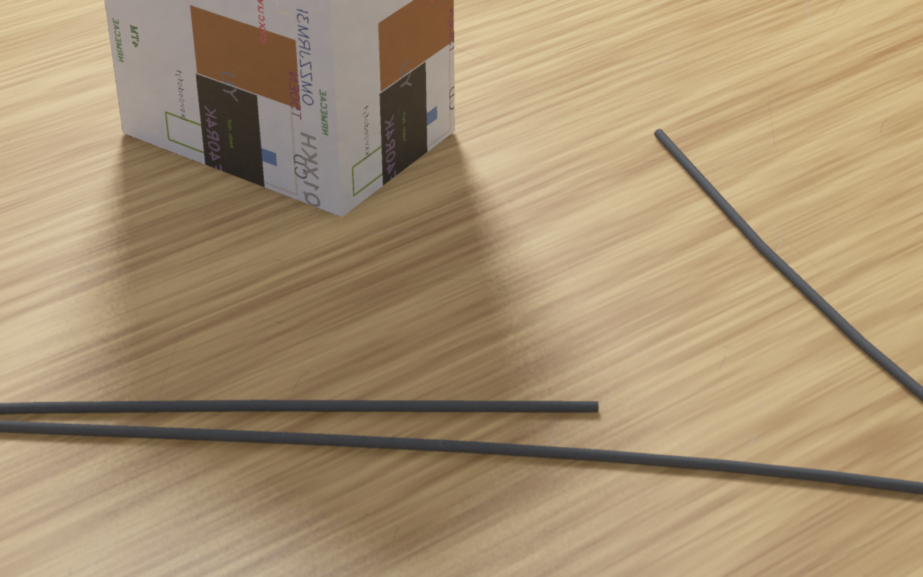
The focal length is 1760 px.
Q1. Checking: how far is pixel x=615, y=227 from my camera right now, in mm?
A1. 528 millimeters.

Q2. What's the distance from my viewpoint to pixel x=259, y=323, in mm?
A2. 490 millimeters.

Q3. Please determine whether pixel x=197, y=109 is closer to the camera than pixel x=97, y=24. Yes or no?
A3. Yes.

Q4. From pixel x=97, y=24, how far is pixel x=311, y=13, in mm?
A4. 167 millimeters.

